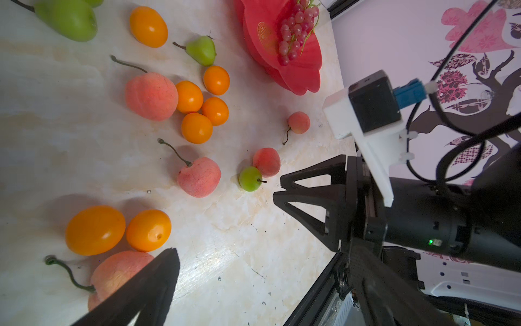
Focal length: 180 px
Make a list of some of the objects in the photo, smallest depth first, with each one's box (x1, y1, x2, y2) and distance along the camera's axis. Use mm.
orange fruit: [65, 206, 126, 256], 124 mm
pink peach: [88, 251, 154, 311], 125 mm
green pear: [34, 0, 97, 42], 136 mm
orange fruit: [126, 209, 171, 252], 147 mm
pink peach: [125, 72, 178, 121], 154 mm
orange fruit: [129, 6, 168, 48], 171 mm
orange fruit: [181, 113, 213, 144], 191 mm
orange fruit: [176, 81, 204, 114], 192 mm
orange fruit: [202, 97, 229, 126], 213 mm
green pear: [173, 36, 216, 66], 216 mm
orange fruit: [204, 66, 230, 96], 223 mm
pink peach: [253, 148, 281, 177], 260 mm
pink peach: [288, 111, 310, 134], 339 mm
red plastic bowl: [235, 0, 322, 95], 350 mm
pink grape bunch: [278, 0, 319, 66], 372 mm

